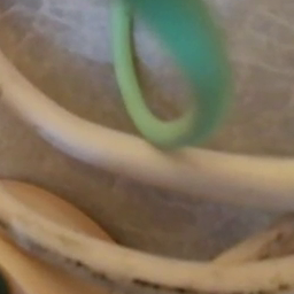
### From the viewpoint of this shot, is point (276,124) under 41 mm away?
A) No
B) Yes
A

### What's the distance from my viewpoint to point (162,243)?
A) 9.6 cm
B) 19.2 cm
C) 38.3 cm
A

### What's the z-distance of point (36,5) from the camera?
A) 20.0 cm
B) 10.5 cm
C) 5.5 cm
B

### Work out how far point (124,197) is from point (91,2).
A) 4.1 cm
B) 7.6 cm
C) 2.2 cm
A

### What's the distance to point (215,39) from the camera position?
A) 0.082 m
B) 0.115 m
A

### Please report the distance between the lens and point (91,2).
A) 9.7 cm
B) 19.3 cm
A

